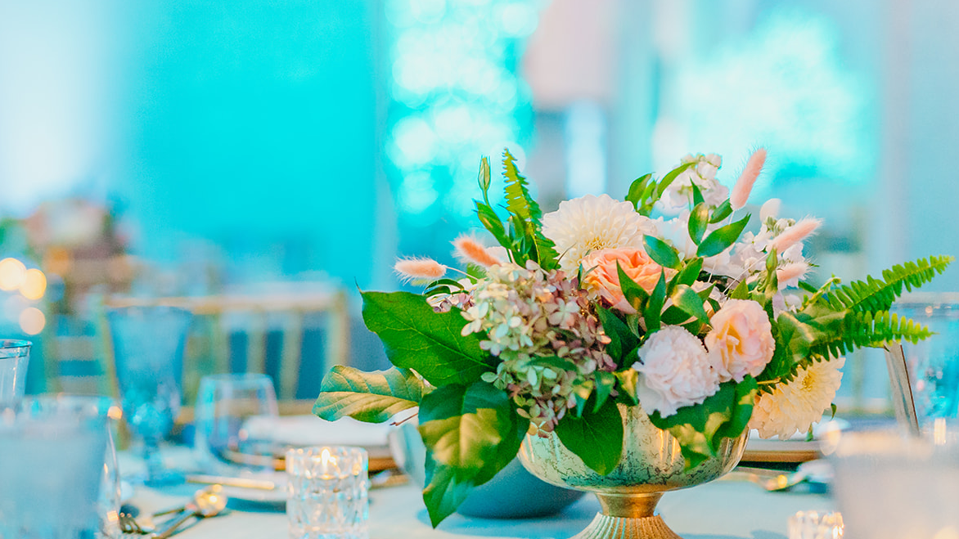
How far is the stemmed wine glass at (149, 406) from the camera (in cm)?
136.2
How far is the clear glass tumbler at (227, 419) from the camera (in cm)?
136.0
